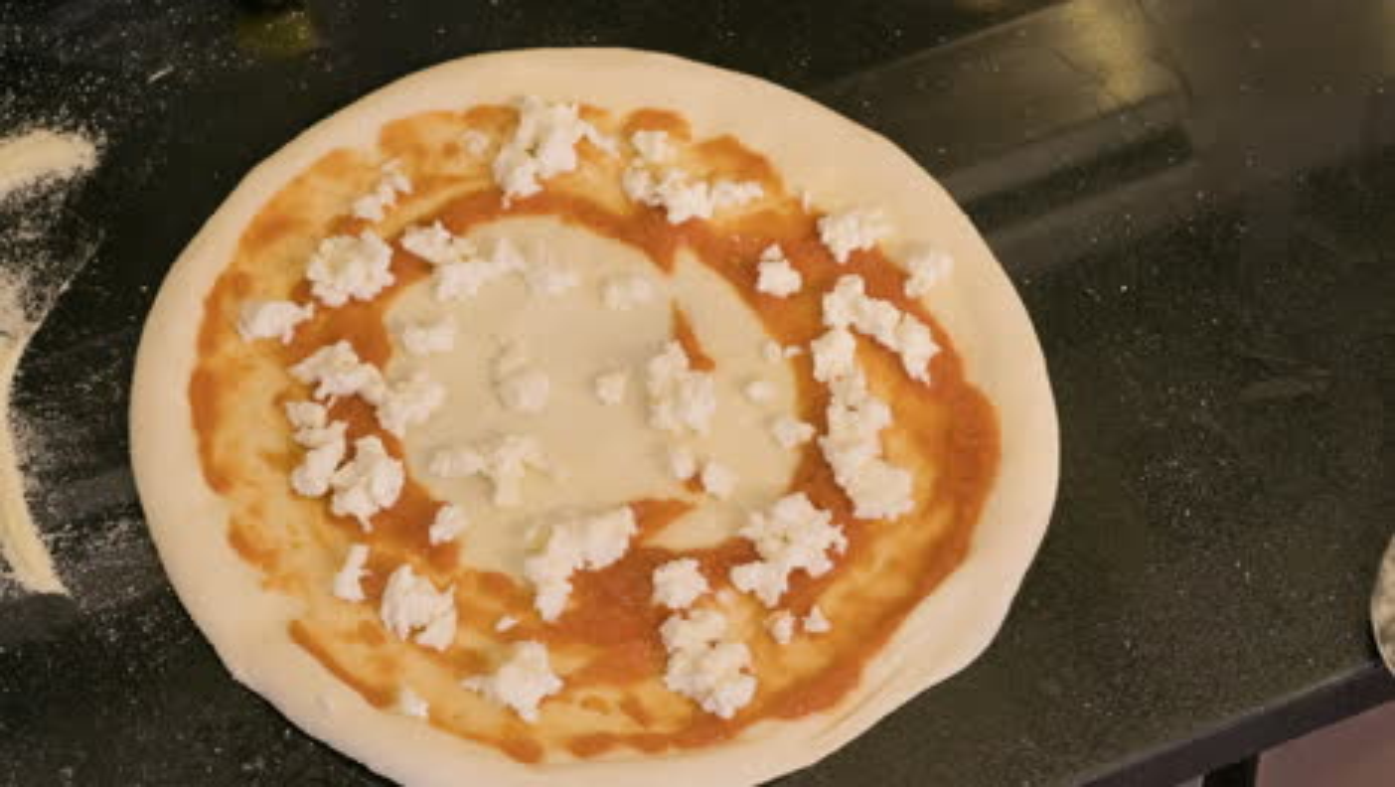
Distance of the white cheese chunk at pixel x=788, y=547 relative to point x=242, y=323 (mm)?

208

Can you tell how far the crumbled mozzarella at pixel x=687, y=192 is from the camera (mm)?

996

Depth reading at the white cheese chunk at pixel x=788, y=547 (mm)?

927

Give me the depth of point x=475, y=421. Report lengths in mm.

958

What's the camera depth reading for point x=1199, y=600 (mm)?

945

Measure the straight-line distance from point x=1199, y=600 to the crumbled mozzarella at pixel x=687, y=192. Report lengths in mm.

231

